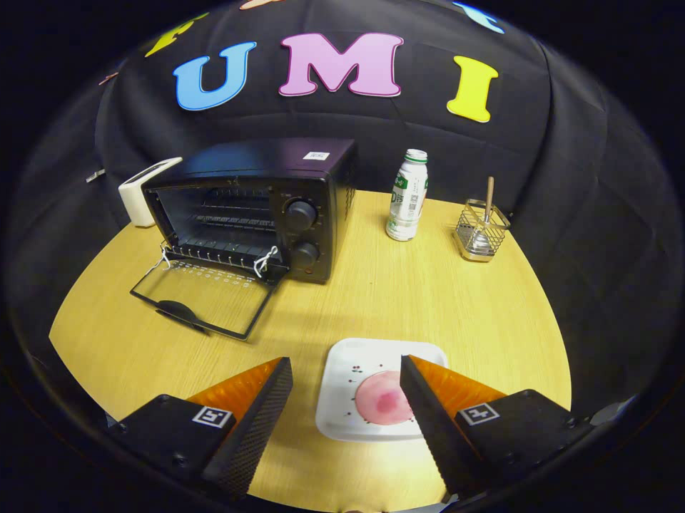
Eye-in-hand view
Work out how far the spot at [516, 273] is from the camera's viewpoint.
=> 38.3 cm
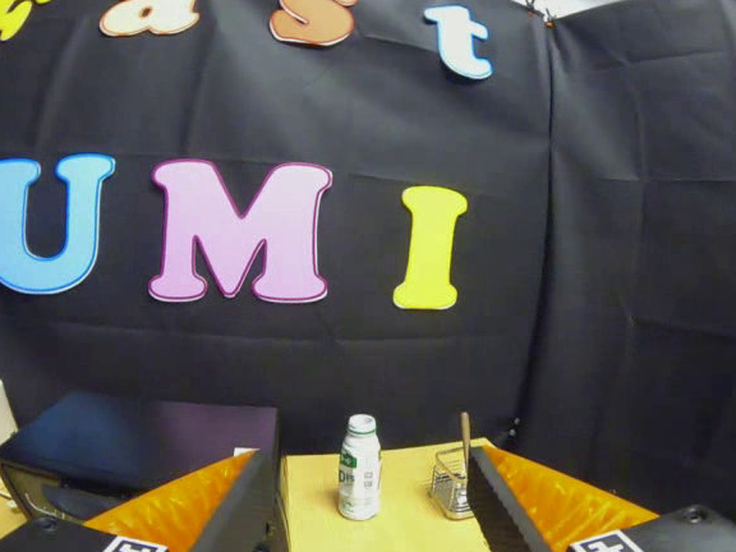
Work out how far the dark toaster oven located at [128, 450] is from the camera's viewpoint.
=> 37.5 cm
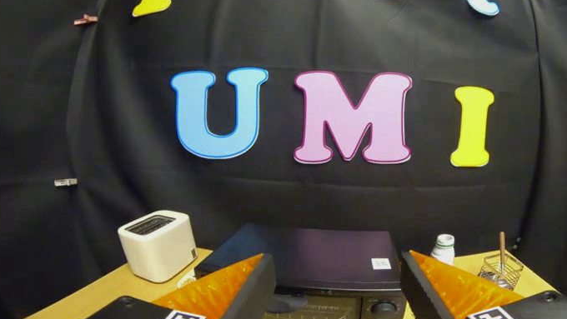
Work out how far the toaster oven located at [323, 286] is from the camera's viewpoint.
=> 34.3 cm
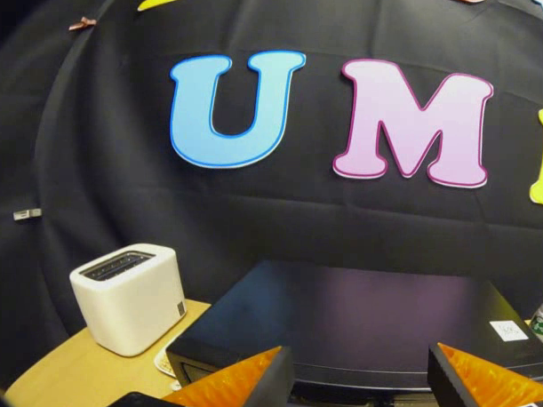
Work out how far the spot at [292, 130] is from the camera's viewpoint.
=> 61.1 cm
